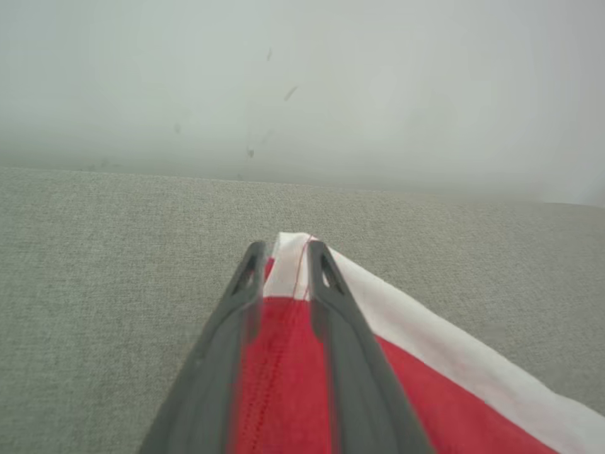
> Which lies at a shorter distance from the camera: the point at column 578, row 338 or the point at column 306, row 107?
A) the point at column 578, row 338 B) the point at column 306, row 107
A
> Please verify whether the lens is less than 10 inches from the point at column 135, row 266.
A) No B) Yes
B
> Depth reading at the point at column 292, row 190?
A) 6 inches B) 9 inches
B
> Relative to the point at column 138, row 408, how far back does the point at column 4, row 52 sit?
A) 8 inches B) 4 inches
B
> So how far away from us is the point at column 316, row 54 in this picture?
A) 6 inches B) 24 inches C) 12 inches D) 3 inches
C
